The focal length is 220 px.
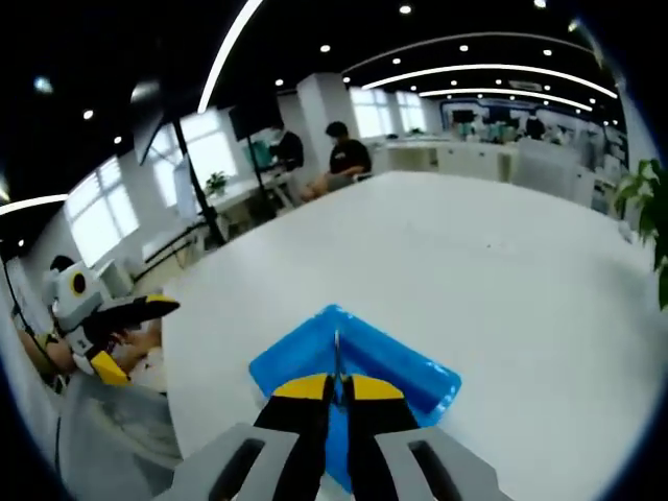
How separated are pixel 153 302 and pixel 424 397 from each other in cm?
32.0

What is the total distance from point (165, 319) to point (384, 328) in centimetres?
48.6

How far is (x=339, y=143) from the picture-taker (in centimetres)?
201.6

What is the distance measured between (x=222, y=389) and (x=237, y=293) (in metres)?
0.225

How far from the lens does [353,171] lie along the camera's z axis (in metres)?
1.990

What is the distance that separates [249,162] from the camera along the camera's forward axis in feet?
5.584

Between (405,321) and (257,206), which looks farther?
(257,206)

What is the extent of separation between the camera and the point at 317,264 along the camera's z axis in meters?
0.448

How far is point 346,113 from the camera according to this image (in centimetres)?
328.1

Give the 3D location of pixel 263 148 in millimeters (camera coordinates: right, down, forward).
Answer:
(-617, -997, 1600)

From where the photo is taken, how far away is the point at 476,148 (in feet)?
5.813

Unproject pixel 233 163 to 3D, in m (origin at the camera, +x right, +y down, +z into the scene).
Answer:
(-1.913, -1.919, 3.447)

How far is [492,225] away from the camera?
428 millimetres

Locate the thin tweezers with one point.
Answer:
(338, 365)

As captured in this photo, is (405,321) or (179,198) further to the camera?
(179,198)

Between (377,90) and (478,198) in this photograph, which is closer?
(478,198)

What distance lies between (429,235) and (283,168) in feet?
6.833

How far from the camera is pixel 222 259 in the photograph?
602 mm
